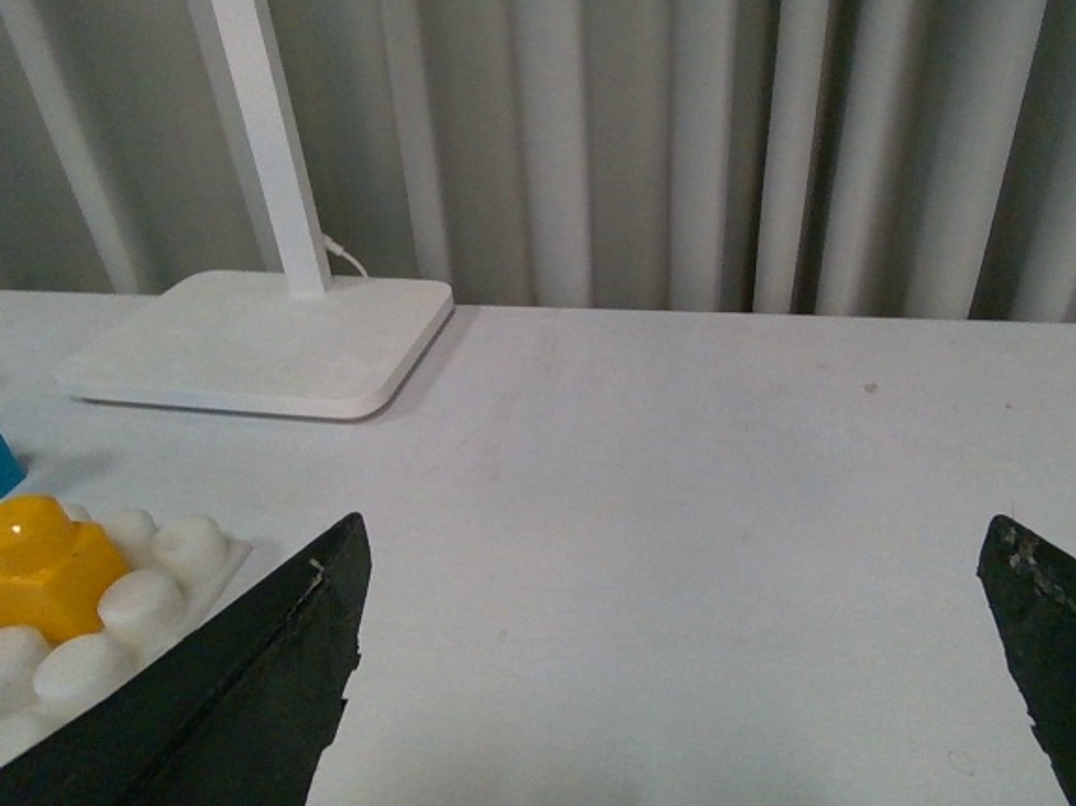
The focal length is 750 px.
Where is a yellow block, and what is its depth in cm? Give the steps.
Location: (43, 563)
Opposite edges: (65, 509), (65, 640)
Size in the image = 640 - 509 = 131 px
True size ~ 4.7 cm
Depth = focal length * true size / size in the image = 750 * 4.7 / 131 = 26.9 cm
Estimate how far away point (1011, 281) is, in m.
0.549
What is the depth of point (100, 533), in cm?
27.9
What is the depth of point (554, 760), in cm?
25.3
